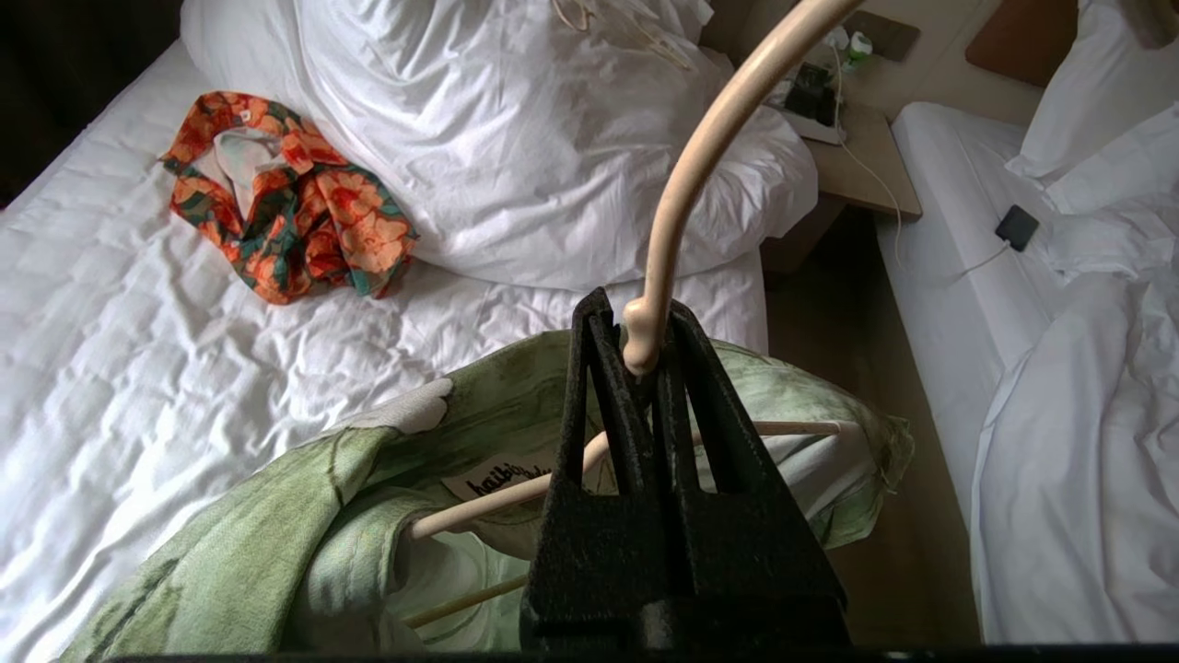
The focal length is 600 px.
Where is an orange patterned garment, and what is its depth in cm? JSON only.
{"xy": [297, 213], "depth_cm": 82.7}
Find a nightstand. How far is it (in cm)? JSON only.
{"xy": [849, 187], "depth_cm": 147.9}
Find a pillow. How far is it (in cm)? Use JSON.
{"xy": [1115, 81], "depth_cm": 137.2}
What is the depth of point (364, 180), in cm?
89.6
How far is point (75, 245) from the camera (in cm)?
83.1
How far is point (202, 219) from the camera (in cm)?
88.1
